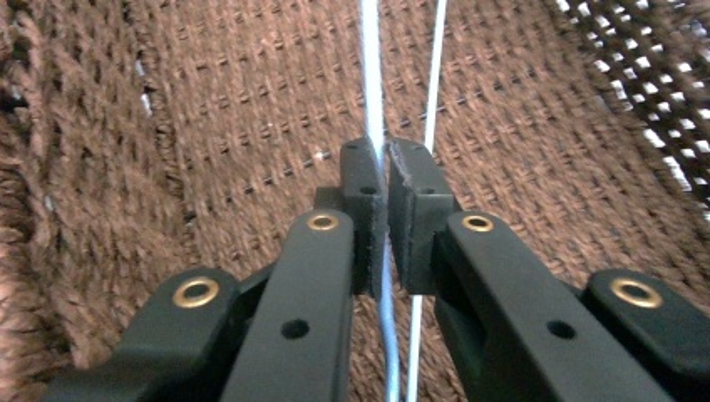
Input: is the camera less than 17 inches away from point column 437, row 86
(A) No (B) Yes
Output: (B) Yes
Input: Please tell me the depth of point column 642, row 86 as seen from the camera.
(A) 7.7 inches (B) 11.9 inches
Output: (A) 7.7 inches
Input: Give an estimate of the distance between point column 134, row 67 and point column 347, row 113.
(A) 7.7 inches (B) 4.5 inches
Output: (B) 4.5 inches
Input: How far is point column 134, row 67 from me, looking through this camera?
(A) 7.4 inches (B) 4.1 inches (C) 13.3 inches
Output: (A) 7.4 inches
